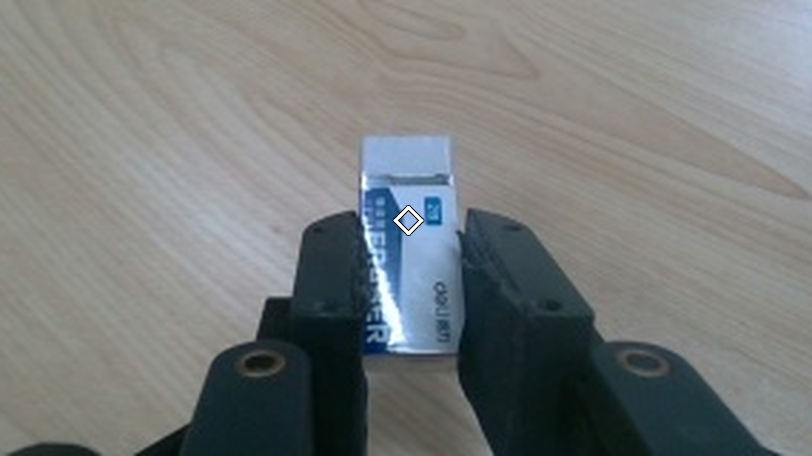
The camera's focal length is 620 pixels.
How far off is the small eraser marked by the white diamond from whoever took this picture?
roughly 3.8 inches
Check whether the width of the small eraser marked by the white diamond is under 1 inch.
yes
